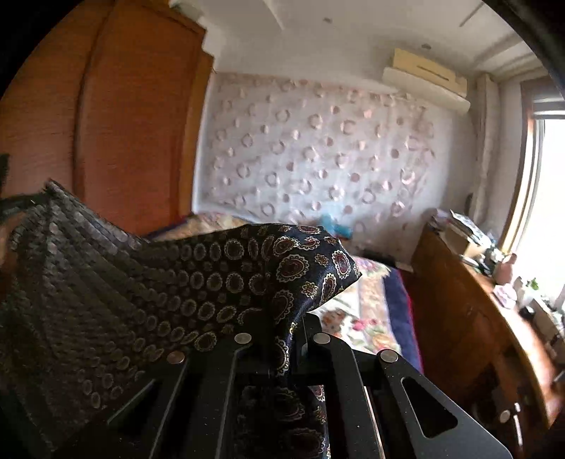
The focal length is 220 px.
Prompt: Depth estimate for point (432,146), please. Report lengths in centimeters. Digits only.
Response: 164.8

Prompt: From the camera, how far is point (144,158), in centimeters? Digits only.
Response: 91.6

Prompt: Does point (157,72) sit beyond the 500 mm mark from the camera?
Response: Yep.

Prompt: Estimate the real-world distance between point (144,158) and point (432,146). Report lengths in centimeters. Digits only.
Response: 231.1

